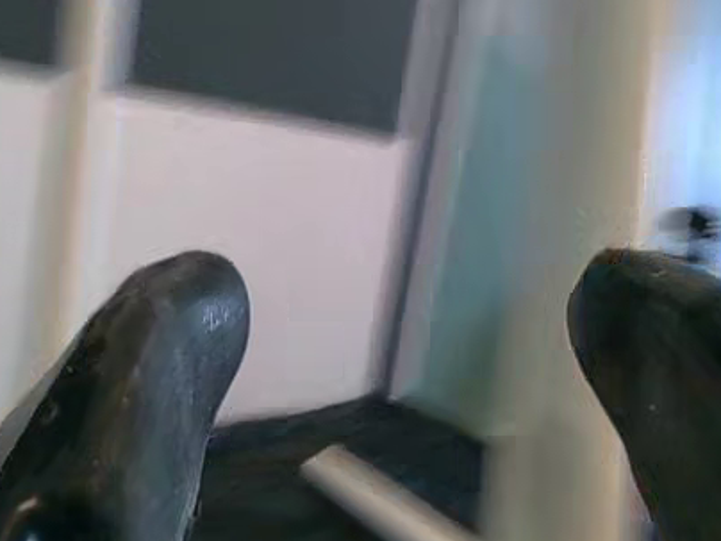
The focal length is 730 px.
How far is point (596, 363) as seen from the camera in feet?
0.314

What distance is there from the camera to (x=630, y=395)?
8.7cm

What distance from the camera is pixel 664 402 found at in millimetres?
79

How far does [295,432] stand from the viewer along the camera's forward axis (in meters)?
0.861

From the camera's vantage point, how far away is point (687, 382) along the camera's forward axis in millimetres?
74

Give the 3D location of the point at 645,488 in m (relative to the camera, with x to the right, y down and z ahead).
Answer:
(0.033, 0.025, 0.084)

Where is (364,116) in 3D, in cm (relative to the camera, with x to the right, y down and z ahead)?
(0.6, -18.7, 87.5)

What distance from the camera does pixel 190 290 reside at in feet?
0.277

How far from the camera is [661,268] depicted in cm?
8.6

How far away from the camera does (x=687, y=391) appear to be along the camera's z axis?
2.90 inches

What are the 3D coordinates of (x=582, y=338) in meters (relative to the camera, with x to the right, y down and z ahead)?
(0.031, 0.009, 0.100)

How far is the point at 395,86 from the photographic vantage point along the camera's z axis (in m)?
0.902

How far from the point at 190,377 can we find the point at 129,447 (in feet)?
0.053
